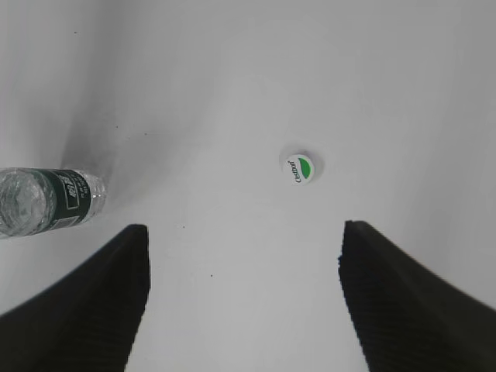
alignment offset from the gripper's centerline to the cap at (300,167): Right by 5.8 cm, then down by 8.0 cm
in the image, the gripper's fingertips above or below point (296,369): Above
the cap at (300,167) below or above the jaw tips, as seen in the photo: Above
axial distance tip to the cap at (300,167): 24.5 cm
